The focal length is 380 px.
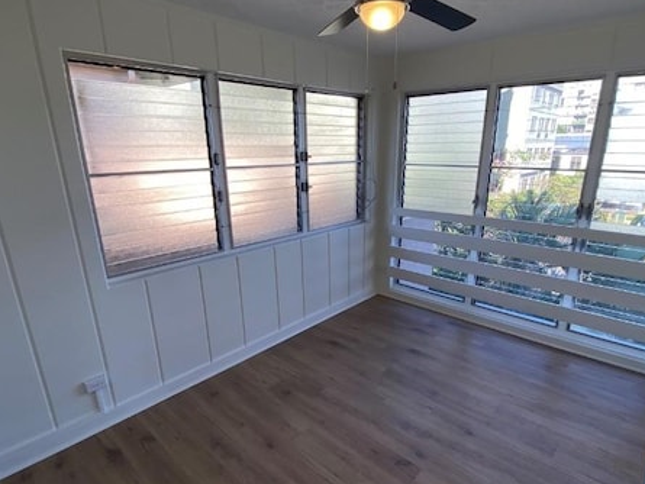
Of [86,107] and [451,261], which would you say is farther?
[451,261]

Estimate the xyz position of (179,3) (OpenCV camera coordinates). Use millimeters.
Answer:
(-828, -1373, 2334)

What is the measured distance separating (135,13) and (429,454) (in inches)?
114

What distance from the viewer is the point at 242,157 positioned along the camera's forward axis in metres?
2.82

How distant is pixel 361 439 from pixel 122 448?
4.51 ft

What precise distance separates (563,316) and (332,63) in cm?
286

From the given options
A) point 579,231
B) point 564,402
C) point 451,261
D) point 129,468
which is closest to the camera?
point 129,468

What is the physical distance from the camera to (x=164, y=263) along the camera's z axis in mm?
2517

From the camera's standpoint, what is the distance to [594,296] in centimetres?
280

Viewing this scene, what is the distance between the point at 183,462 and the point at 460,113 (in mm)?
3410

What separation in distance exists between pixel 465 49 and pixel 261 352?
3055mm

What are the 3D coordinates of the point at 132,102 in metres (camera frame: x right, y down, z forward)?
(-1.10, -0.80, 2.30)

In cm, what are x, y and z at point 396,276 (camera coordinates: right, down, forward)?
(82, 39, 409)

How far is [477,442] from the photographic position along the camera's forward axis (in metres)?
2.06

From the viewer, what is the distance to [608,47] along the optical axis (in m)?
2.60

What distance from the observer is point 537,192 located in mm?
3081

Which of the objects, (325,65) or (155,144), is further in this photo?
(325,65)

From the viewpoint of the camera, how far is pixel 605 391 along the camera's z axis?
8.11ft

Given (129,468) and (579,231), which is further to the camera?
(579,231)

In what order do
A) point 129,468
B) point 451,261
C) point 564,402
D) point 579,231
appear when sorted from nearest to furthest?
1. point 129,468
2. point 564,402
3. point 579,231
4. point 451,261

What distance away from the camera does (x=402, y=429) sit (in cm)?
218

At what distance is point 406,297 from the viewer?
4.07 meters

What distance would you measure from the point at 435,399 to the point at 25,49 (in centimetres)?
295
